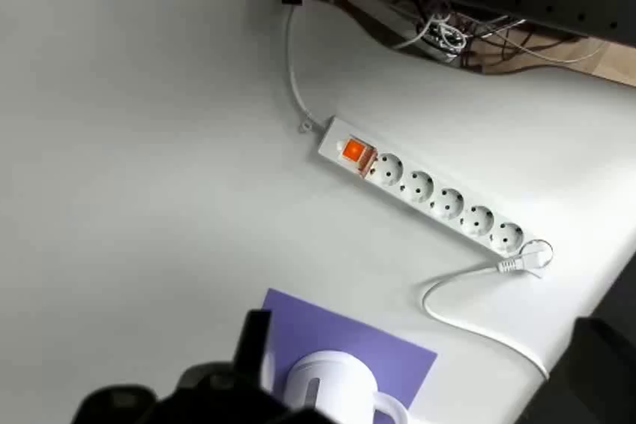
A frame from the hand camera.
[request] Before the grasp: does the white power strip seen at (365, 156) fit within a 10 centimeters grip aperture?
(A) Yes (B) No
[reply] A
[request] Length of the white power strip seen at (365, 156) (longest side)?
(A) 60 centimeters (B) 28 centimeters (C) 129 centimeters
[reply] B
